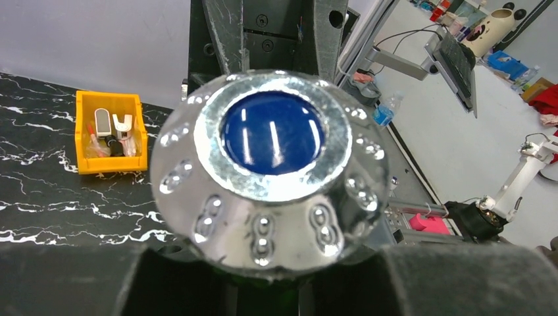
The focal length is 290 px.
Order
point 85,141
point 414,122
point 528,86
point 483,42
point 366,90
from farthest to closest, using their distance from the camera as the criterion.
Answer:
1. point 366,90
2. point 414,122
3. point 483,42
4. point 528,86
5. point 85,141

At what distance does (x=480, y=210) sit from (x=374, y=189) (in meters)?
1.005

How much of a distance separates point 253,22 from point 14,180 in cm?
57.5

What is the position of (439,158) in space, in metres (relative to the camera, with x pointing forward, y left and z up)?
(2.381, -1.400, 0.020)

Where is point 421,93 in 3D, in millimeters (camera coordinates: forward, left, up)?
(2706, -1415, 641)

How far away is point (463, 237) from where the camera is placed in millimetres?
862

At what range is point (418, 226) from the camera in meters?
0.834

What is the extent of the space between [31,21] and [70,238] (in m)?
0.487

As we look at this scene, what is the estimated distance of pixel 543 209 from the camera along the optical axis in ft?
5.437

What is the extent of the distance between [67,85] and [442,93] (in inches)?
106.44

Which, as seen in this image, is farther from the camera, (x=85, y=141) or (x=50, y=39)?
(x=50, y=39)

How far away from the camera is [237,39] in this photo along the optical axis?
0.116 metres

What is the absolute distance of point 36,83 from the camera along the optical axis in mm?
651

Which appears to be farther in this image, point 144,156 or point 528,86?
point 528,86

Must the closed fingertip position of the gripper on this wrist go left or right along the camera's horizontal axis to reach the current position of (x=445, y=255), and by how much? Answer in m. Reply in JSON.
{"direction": "right", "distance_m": 0.023}

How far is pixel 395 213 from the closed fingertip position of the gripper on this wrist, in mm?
799

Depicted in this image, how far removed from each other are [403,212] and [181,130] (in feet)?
2.987

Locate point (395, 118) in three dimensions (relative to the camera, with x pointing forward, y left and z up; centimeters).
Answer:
(300.4, -128.6, 45.1)

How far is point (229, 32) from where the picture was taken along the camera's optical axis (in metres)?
0.116

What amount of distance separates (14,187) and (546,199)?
2366 mm

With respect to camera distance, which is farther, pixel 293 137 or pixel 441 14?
pixel 441 14

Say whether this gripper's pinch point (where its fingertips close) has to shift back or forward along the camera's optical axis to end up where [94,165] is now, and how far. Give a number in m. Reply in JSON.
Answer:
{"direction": "forward", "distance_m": 0.385}

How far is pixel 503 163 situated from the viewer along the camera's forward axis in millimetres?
1904

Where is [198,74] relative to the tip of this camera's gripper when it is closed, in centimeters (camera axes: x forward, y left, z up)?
(0.0, 3.7, 6.3)

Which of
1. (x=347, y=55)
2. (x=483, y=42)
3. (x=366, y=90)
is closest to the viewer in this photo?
(x=347, y=55)

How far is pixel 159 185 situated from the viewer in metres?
0.065

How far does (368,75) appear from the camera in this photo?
10.771 ft
